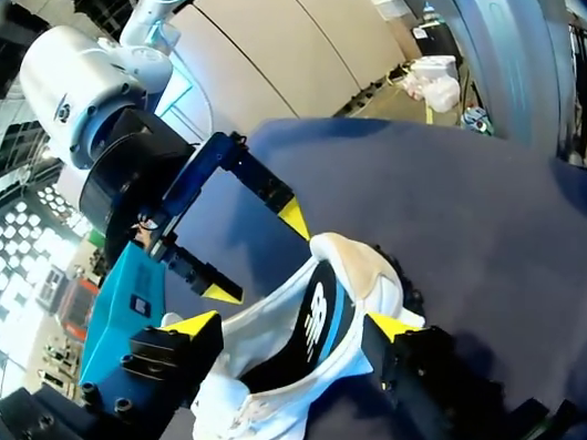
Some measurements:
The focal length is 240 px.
Work out how far point (x=199, y=225) is from the camera's viewpoint.
0.66 m.

Work out how far point (x=294, y=106) is from the camera's viewpoint.
2.09 m.

Work out how far point (x=216, y=62) is from the camera's viewpoint.
1.62 m.

Work out how far point (x=239, y=220) is from the camera's viewpoint.
0.52 m.

